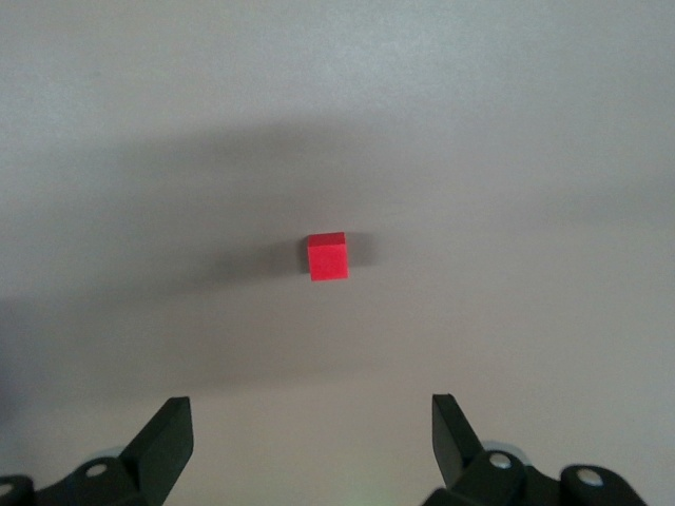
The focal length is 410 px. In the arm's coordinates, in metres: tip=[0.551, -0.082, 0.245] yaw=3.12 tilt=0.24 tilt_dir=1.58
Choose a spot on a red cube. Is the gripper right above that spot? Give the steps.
Red cube: pixel (326, 257)
Spot straight below the gripper: (323, 225)
Offset right in the picture ≈ 0.002 m
Offset up in the picture ≈ -0.021 m
Picture right, in the arm's axes = (cos(yaw), sin(yaw)) = (cos(3.12), sin(3.12)) = (-1.000, 0.022)
Picture up, in the arm's axes = (-sin(yaw), cos(yaw)) = (-0.022, -1.000)
Move = offset right × picture right + offset up × picture up = 0.002 × (-1.000, 0.022) + (-0.021) × (-0.022, -1.000) = (-0.002, 0.021) m
Target = tip + move = (0.551, -0.082) + (-0.002, 0.021) = (0.549, -0.061) m
Length of the move = √((-0.002)² + 0.021²) = 0.021 m
Lined up (within 0.02 m)? 0.021 ≥ 0.02, so no
